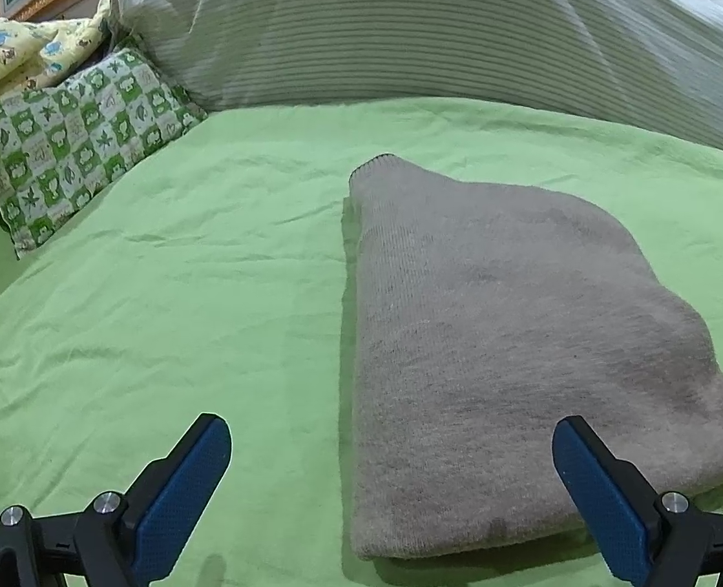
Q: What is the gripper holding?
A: The gripper is open and isn't holding anything.
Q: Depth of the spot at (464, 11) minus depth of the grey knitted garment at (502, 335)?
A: 23.9 cm.
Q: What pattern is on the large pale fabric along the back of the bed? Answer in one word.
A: Stripes
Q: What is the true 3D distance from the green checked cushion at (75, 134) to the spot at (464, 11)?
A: 59.0 cm.
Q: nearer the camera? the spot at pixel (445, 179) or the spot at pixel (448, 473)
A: The spot at pixel (448, 473).
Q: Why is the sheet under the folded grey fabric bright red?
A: It isn't red; it's light green.
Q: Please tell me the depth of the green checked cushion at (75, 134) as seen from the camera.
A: 45.6 cm.
